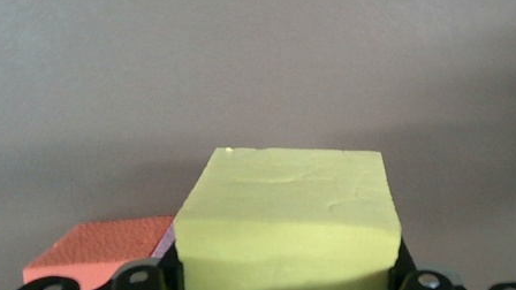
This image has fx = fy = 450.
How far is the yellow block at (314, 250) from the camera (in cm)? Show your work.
True span ≈ 6.2 cm
Endpoints: (177, 250), (397, 250)
Span in the image = 397 - 177 = 220 px
Depth = focal length × true span / span in the image = 450 × 6.2 / 220 = 12.7 cm
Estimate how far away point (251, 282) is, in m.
0.128
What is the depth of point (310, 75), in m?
0.274
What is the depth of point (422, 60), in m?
0.279
